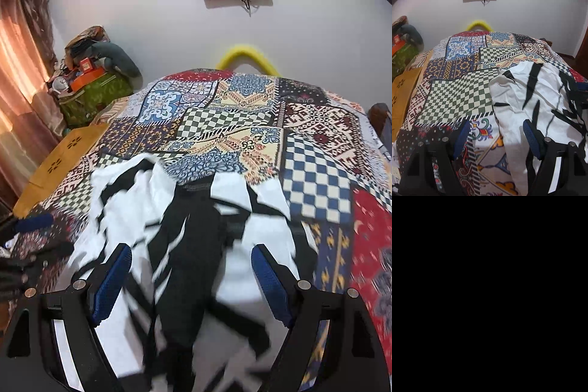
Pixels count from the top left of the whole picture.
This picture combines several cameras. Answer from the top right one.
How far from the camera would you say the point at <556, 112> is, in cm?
12.4
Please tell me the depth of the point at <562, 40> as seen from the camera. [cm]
111.4
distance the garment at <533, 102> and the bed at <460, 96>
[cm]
19.6
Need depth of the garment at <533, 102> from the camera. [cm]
13.6
